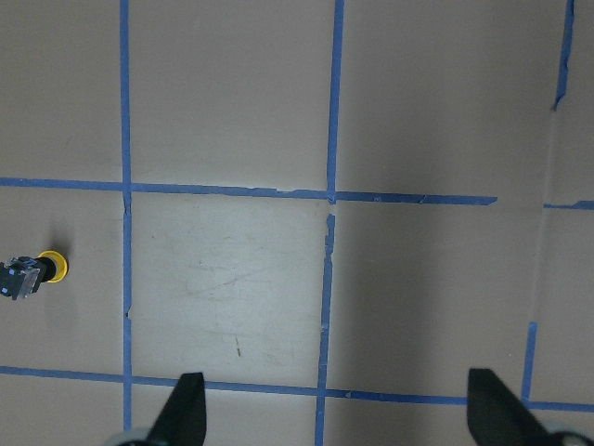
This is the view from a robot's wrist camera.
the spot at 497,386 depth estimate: 13 centimetres
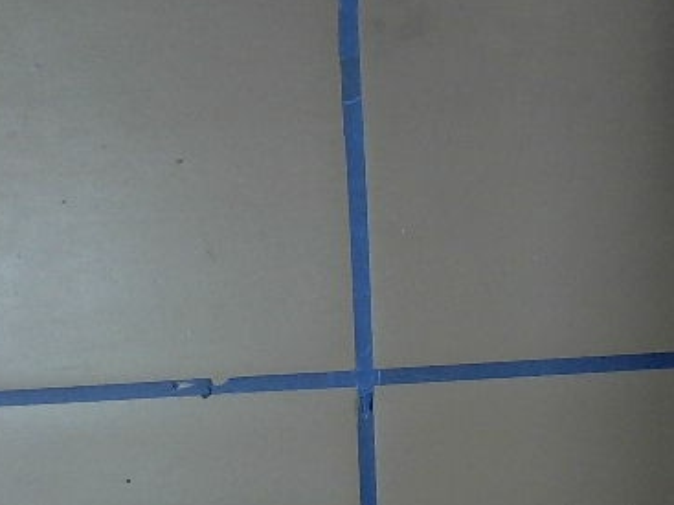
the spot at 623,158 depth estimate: 46 centimetres
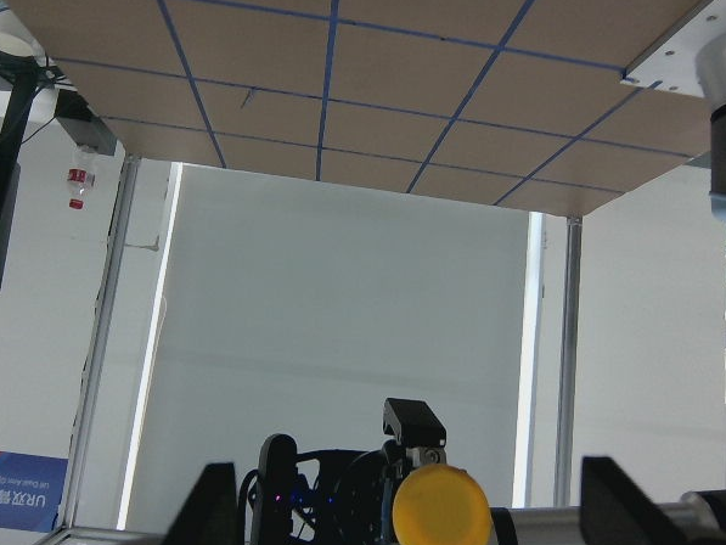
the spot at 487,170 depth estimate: 126 centimetres
